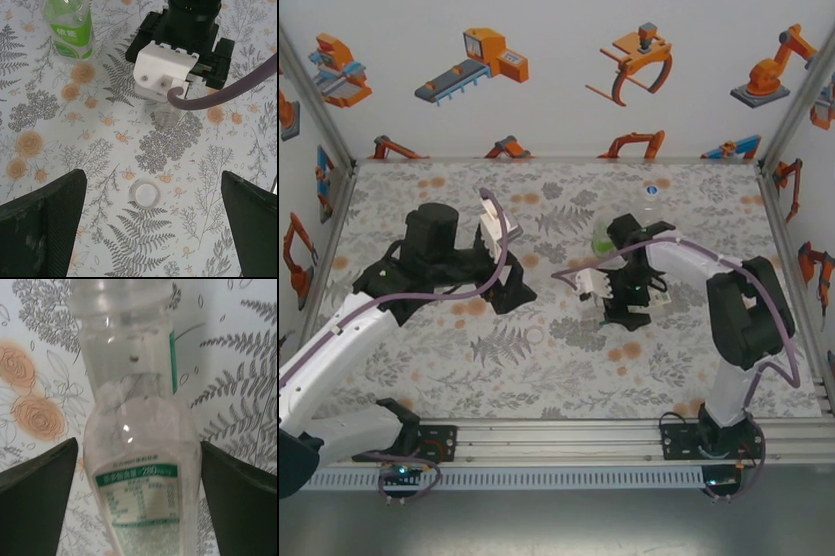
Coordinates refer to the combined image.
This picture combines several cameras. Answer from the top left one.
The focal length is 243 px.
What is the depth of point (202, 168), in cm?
39.5
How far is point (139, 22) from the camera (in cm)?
45.1
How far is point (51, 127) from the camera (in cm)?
38.7
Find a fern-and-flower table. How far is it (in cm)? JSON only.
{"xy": [23, 113], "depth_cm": 38.7}
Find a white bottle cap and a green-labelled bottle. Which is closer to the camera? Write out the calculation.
White bottle cap: pixel (145, 194), depth ≈ 37.4 cm
Green-labelled bottle: pixel (69, 30), depth ≈ 32.9 cm
Depths: 32.9 < 37.4
Closer to the camera: green-labelled bottle
